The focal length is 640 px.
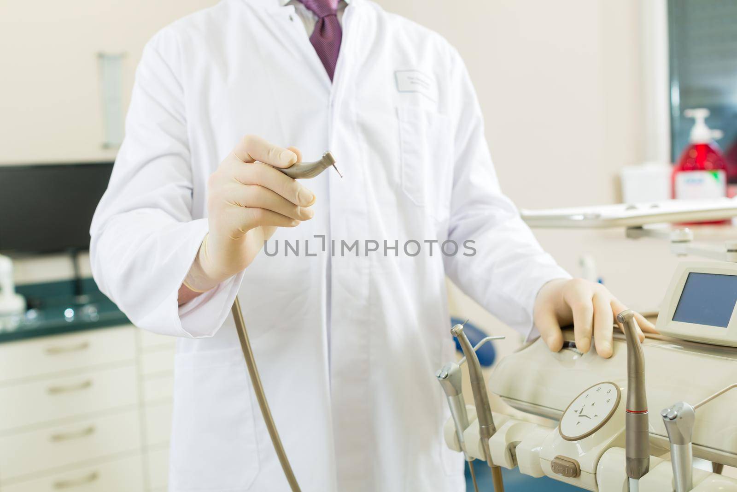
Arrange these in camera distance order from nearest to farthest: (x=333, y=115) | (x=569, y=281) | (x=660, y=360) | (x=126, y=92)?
(x=660, y=360), (x=569, y=281), (x=333, y=115), (x=126, y=92)

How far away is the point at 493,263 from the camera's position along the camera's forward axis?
938mm

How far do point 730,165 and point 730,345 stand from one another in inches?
73.5

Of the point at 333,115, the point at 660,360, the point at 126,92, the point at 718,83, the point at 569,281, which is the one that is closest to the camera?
the point at 660,360

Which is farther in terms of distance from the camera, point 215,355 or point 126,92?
point 126,92

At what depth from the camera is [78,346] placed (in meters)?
2.11

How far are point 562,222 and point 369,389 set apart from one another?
0.35 metres

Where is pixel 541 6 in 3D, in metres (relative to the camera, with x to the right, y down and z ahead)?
(0.60, -0.83, 2.23)

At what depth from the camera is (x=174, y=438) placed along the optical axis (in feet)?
2.94

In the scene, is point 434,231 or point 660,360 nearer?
point 660,360

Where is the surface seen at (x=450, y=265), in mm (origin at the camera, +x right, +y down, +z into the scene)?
(134, 32, 1049)

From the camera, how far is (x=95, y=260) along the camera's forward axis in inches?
31.3

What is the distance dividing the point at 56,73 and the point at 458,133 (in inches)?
77.5

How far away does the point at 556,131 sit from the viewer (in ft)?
7.46

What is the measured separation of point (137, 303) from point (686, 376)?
0.57 metres

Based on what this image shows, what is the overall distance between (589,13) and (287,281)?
1.77 m

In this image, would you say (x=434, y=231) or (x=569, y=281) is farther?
(x=434, y=231)

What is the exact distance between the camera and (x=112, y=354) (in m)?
2.16

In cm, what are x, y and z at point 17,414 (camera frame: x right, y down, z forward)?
(-111, 53, 202)

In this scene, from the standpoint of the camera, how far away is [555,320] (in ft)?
2.43

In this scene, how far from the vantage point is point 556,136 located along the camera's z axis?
2277 millimetres

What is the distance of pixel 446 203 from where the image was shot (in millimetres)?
1020

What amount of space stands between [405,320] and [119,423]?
1607mm
